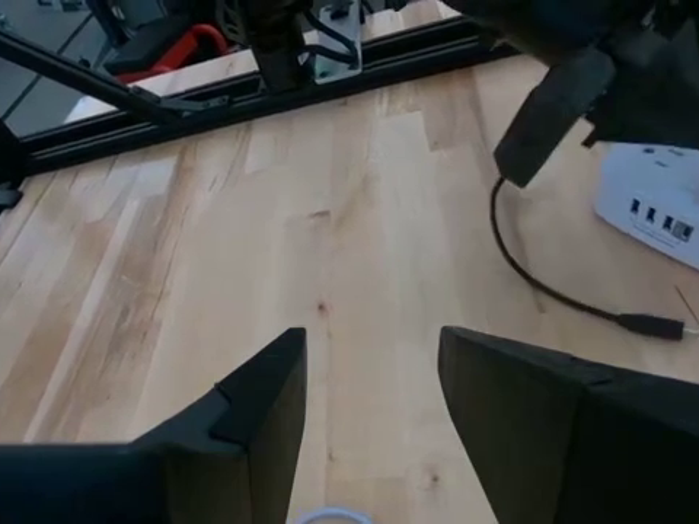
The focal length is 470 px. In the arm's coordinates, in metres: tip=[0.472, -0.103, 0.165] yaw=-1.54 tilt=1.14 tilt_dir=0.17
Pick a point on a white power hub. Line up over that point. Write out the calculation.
White power hub: pixel (698, 203)
Going straight down, the gripper lands: below the image
Error right in the image ≈ 0.168 m
Error up in the image ≈ 0.144 m
Image right, in the arm's axes = (cos(yaw), sin(yaw)) = (cos(-1.54), sin(-1.54)) = (0.031, -1.000)
Image up, in the arm's axes = (-sin(yaw), cos(yaw)) = (1.000, 0.031)
Move = error right × image right + error up × image up = 0.168 × (0.031, -1.000) + 0.144 × (1.000, 0.031) = (0.149, -0.164) m
New position = tip + move = (0.472, -0.103) + (0.149, -0.164) = (0.621, -0.267) m
Distance to move = √(0.149² + (-0.164)²) = 0.222 m
Lined up already (within 0.02 m)? 0.222 ≥ 0.02, so no
